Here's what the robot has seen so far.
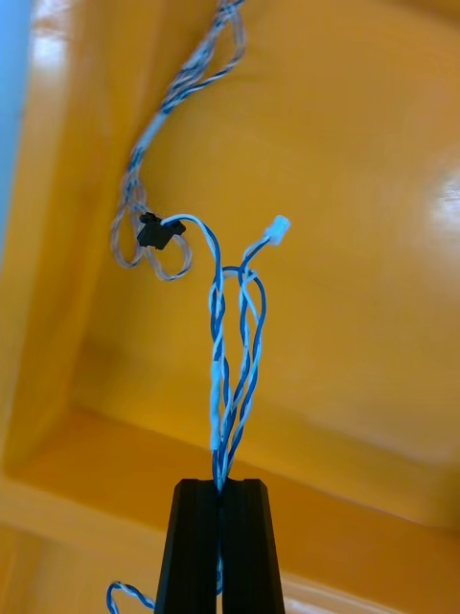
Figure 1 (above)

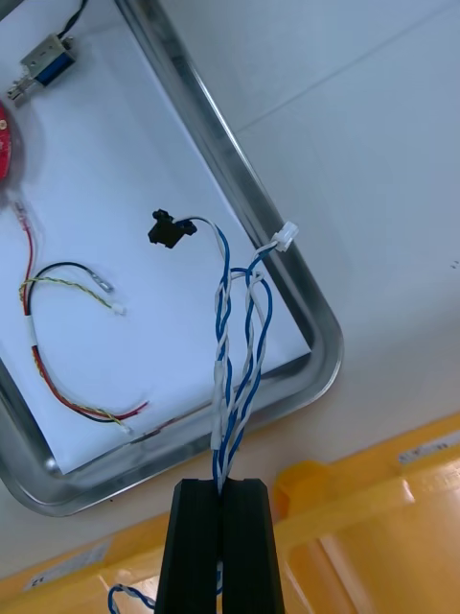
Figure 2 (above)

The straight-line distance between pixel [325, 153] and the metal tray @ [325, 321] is 107 millimeters.
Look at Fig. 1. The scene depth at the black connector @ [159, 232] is 200 millimeters.
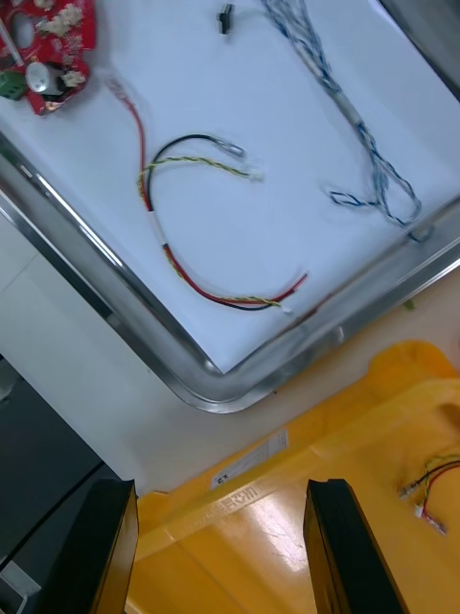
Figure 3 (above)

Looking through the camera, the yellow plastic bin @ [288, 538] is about 324 millimeters away.
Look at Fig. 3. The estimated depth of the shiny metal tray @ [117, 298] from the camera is 254 millimeters.
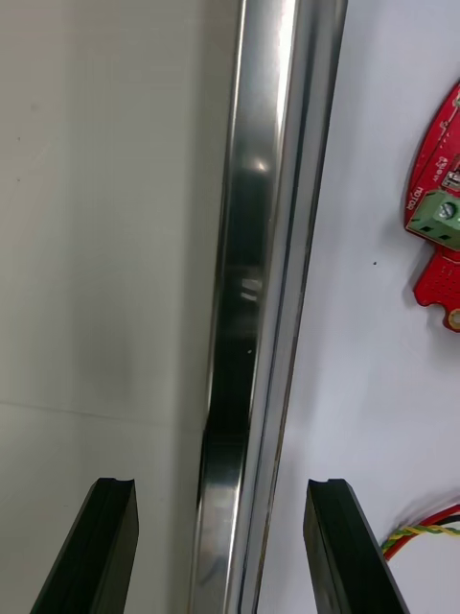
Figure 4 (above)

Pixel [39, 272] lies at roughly 112 millimeters from the camera.
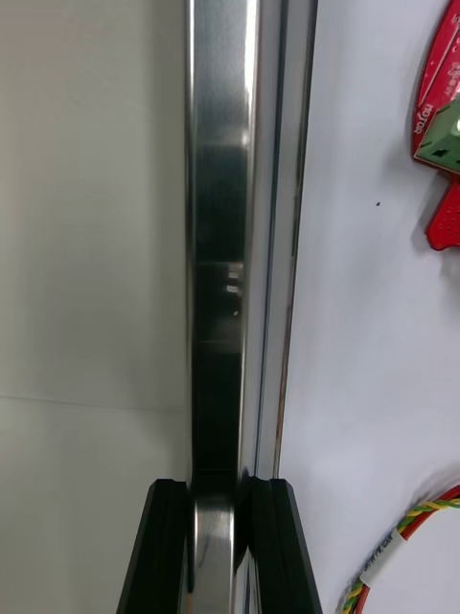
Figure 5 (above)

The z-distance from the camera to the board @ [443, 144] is 75 millimeters.
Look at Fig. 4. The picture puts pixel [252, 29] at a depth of 68 millimeters.
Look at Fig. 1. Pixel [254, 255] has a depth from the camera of 209 millimeters.
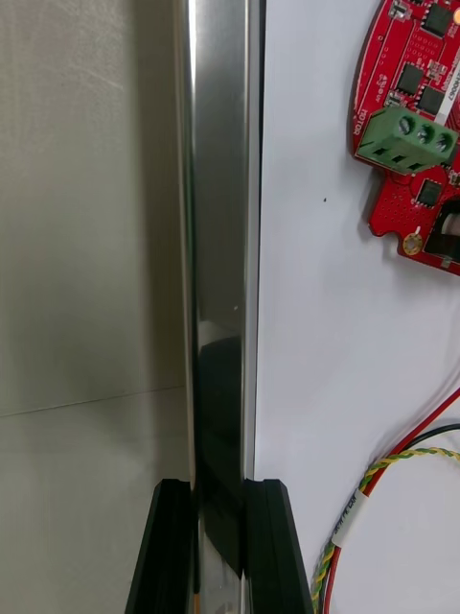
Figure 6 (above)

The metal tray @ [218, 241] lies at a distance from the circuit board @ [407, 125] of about 53 millimeters.
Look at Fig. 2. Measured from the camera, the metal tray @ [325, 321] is 222 millimeters away.
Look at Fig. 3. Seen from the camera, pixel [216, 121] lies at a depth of 226 millimeters.
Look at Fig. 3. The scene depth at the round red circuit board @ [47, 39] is 219 millimeters.
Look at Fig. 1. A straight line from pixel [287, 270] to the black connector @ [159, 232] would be 73 millimeters long.
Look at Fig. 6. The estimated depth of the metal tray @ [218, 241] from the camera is 71 millimeters.
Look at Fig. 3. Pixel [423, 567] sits 305 millimeters from the camera.
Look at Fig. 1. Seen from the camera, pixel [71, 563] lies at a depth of 302 millimeters.
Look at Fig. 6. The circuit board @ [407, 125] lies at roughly 84 millimeters from the camera.
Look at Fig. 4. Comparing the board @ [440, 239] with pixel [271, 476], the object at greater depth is pixel [271, 476].
